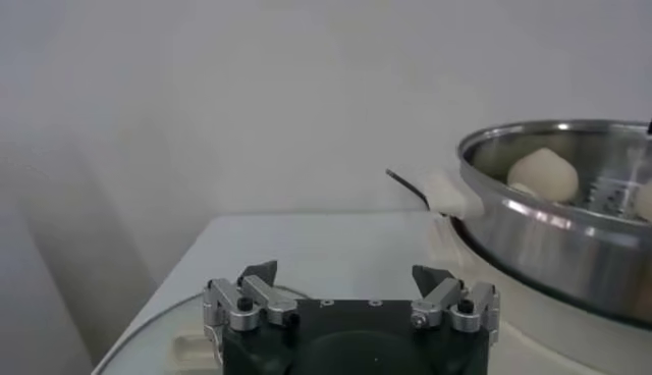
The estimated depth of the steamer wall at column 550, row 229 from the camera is 9.3 inches.
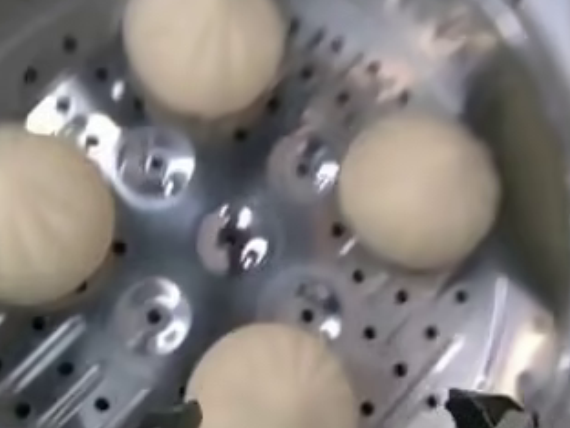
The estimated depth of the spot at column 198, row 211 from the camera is 11.4 inches.
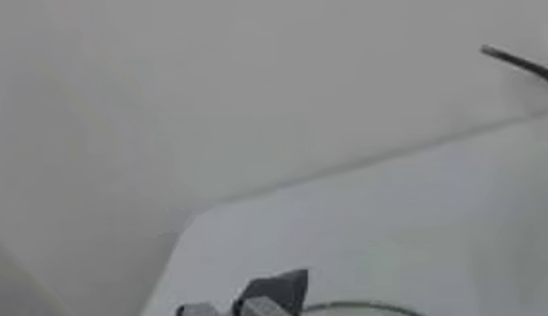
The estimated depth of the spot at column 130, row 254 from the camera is 31.7 inches.
